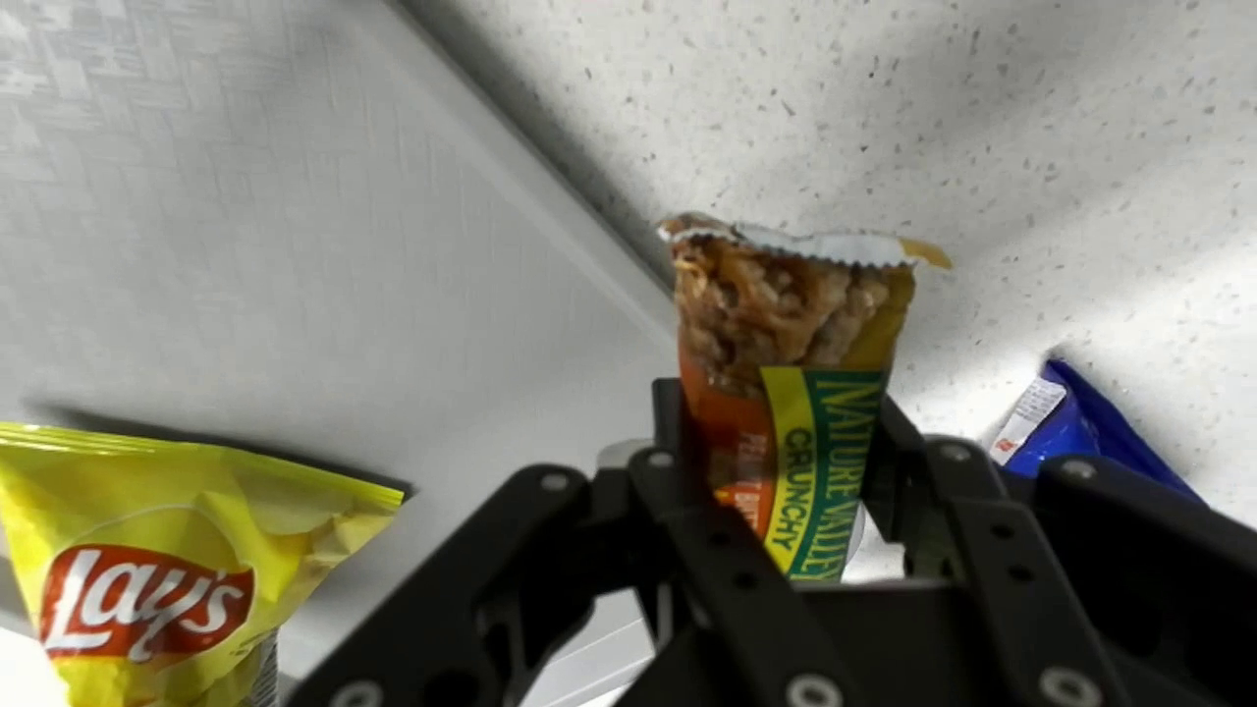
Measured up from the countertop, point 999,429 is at 0.000m.
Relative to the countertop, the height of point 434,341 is 0.000m.
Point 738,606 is 0.150m above the countertop.
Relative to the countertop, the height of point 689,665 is 0.154m.
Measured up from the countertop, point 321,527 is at 0.027m.
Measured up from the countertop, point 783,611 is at 0.151m.
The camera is 0.196m above the countertop.
